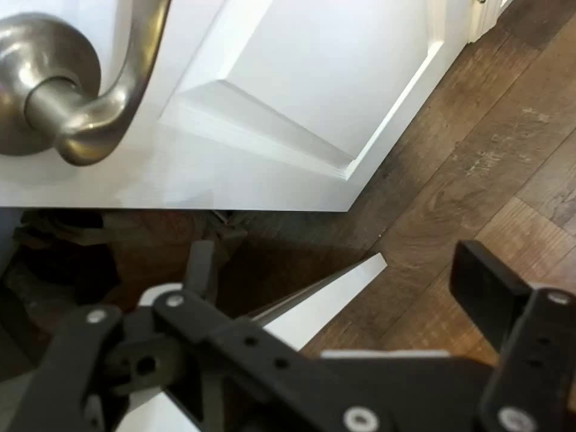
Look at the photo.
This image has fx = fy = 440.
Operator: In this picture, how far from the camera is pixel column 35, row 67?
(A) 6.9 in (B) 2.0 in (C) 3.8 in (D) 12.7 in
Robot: A
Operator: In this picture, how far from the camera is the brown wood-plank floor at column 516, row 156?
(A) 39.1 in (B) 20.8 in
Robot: A
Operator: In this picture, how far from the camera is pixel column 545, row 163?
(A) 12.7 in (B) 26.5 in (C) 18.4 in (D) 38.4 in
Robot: D
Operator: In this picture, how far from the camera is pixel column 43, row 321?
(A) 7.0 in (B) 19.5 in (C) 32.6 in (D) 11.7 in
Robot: C
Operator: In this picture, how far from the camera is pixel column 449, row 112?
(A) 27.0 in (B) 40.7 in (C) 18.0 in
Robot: B
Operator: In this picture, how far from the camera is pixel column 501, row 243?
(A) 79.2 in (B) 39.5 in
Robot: B
